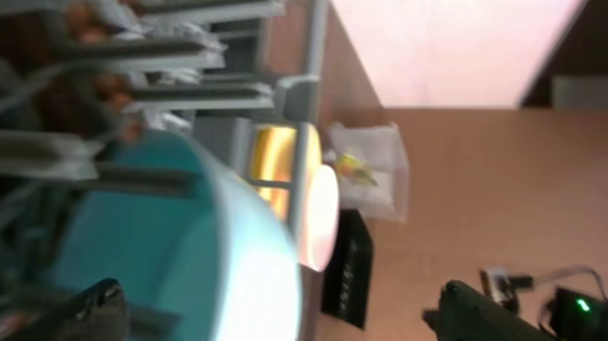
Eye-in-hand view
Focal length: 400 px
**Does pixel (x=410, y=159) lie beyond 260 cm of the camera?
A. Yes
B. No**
B. No

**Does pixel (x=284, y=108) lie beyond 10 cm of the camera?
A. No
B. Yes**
B. Yes

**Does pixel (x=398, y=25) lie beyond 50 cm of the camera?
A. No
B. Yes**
B. Yes

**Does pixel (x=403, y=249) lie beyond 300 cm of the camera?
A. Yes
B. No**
B. No

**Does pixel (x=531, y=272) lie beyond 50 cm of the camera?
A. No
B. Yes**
B. Yes

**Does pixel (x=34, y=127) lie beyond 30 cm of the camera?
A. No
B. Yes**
A. No

